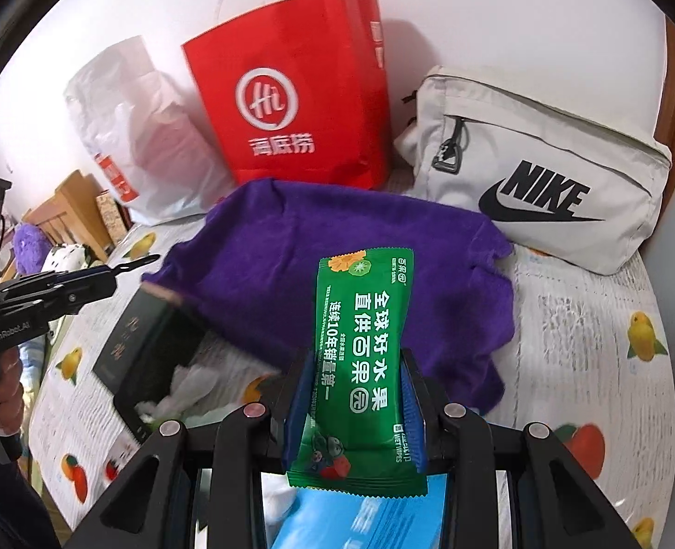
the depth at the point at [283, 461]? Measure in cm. In this image, the depth of the point at [283, 461] is roughly 6.4 centimeters.
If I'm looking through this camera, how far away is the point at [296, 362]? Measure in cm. The distance from the camera to the point at [296, 362] is 10.6 centimeters.
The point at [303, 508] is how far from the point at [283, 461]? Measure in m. The actual distance between the point at [283, 461] and the point at [303, 508] is close to 0.099 meters.
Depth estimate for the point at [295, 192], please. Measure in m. Measured from the camera, the point at [295, 192] is 0.366 meters away.
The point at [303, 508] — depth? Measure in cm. The range from the camera to the point at [303, 508] is 12.0 centimeters.
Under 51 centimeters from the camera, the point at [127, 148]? Yep
